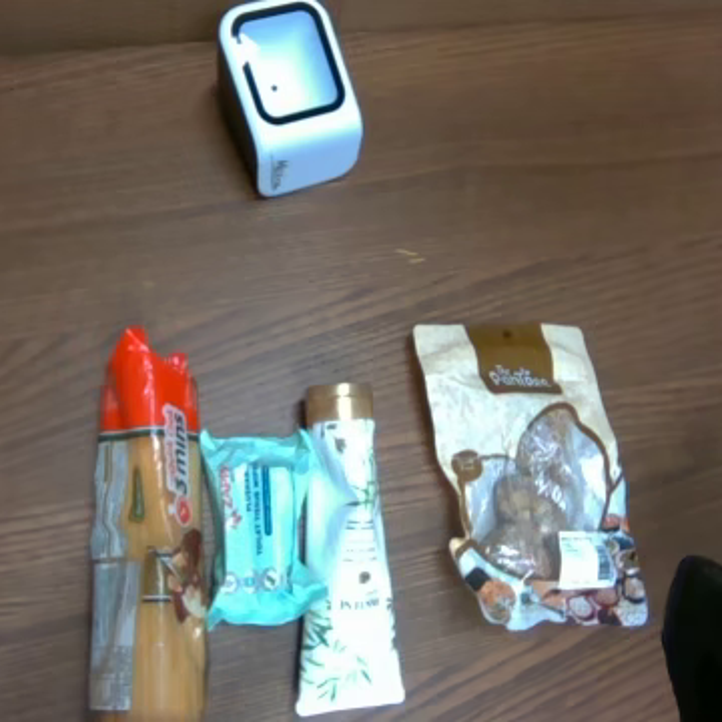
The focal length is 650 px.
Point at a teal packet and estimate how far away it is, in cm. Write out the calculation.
Pixel: (261, 470)
Opposite edges: (260, 438), (267, 624)
Apparent span = √((267 - 260)² + (624 - 438)²) = 186 px
Real span ≈ 12.3 cm
Distance from the camera = focal length × real span / apparent span = 650 × 12.3 / 186 = 43.0 cm
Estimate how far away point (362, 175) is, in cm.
56.0
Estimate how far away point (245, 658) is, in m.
0.427
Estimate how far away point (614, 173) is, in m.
0.609
